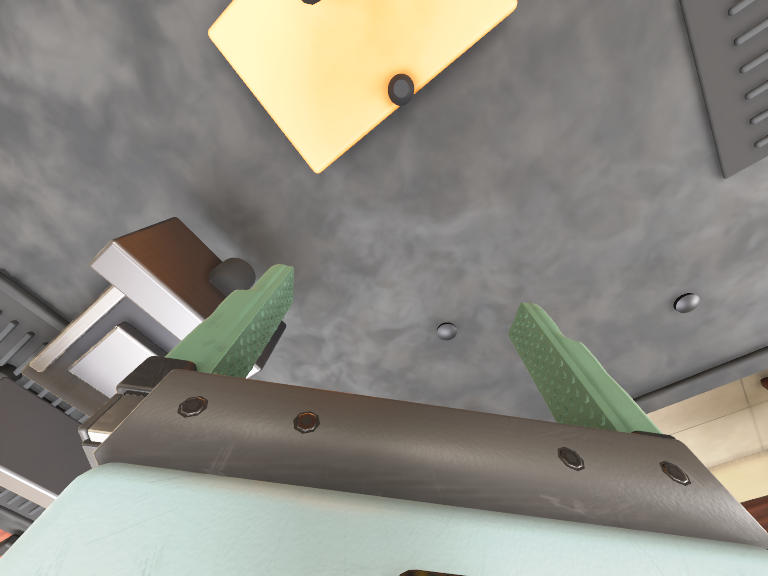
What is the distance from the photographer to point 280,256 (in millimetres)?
284

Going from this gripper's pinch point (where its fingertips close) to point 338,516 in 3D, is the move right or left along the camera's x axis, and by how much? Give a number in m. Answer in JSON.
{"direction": "left", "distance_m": 0.017}

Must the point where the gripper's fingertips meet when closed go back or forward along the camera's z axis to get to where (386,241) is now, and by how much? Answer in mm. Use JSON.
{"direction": "forward", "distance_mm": 122}

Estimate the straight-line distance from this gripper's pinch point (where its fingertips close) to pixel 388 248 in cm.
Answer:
13.2

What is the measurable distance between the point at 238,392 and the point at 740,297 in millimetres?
426

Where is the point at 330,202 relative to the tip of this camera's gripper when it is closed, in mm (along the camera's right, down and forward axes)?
(-56, -79, 108)

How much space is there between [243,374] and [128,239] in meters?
0.15

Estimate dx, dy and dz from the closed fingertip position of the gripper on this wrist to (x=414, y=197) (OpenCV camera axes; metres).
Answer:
(0.015, -0.082, 0.104)

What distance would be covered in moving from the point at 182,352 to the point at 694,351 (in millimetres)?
442

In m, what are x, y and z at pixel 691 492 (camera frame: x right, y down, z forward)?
(0.056, 0.037, 0.056)

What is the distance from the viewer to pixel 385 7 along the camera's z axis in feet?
0.62

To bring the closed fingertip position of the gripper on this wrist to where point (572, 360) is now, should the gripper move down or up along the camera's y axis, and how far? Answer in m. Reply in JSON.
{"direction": "down", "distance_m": 0.020}

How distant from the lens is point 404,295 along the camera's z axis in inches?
11.72

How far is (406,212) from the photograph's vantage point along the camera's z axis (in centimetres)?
26.2

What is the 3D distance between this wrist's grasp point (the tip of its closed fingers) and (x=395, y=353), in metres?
0.19

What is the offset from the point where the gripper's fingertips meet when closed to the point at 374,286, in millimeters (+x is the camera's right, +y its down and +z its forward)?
(-20, -8, 142)

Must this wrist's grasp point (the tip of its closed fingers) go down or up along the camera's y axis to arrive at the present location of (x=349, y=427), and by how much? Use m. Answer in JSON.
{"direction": "down", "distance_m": 0.019}

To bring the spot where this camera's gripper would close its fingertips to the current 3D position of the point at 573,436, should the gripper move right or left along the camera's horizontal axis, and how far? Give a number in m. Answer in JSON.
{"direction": "right", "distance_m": 0.028}

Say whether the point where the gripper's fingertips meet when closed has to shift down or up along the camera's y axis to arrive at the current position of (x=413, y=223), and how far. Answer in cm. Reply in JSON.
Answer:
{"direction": "up", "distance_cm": 6.3}

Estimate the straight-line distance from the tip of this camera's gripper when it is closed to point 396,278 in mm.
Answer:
139
